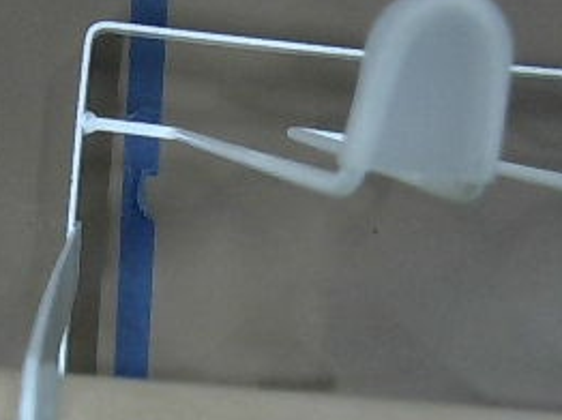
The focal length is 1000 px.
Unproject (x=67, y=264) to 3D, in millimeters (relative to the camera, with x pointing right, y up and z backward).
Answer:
(-61, -15, -282)

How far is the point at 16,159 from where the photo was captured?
28.2cm

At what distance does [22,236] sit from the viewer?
0.284 m

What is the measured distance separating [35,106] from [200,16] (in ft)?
0.175

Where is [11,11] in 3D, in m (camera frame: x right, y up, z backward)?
(-0.075, 0.056, -0.280)

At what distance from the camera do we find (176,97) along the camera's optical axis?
287 millimetres

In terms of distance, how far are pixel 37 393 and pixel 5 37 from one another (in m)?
0.186

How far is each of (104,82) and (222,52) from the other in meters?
0.035

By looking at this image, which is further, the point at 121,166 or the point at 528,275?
the point at 528,275

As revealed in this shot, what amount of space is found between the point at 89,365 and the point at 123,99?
0.078 meters

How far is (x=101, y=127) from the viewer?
0.279 metres

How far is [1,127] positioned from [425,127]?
0.175 m

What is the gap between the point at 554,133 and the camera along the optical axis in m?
0.305

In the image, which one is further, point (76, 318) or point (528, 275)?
point (528, 275)

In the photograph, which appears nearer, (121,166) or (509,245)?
(121,166)

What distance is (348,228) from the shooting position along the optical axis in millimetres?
298

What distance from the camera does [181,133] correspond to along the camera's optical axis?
0.284 metres

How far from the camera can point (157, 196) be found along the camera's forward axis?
0.288 meters

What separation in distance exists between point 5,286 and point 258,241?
7.5 cm

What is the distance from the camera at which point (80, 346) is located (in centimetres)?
28.7

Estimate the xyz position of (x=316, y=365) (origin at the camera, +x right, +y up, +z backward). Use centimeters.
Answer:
(1.1, -4.7, -29.9)
